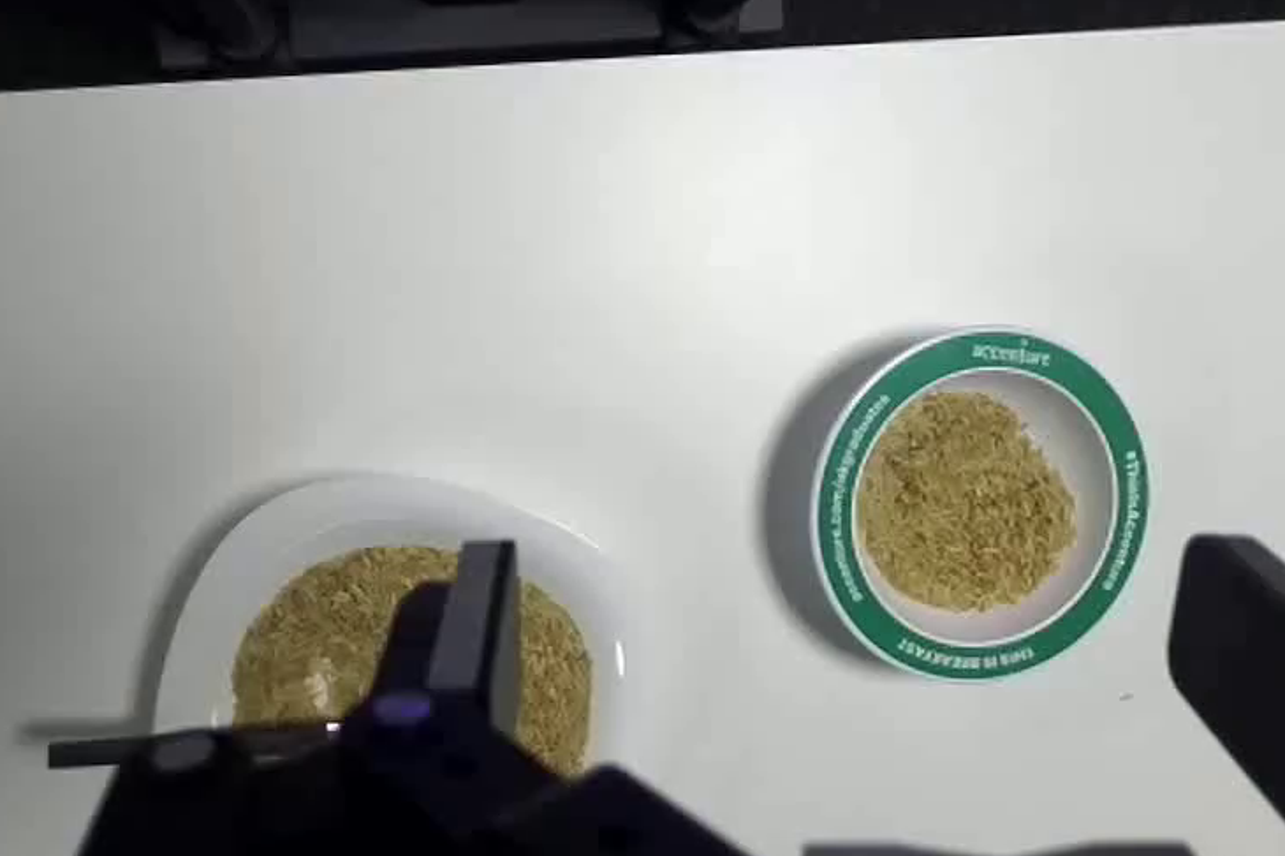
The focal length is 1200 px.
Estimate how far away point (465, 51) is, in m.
1.176
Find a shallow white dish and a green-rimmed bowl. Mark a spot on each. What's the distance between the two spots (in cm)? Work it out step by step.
Shallow white dish: at (349, 513), depth ~ 52.1 cm
Green-rimmed bowl: at (1005, 363), depth ~ 55.0 cm
Difference across the image ~ 30.1 cm
Depth difference = 55.0 - 52.1 = 2.9 cm
Straight-line distance = sqrt(difference across the image**2 + depth difference**2) = sqrt(30.1**2 + 2.9**2) = 30.2 cm
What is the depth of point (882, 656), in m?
0.552
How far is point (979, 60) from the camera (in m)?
0.571
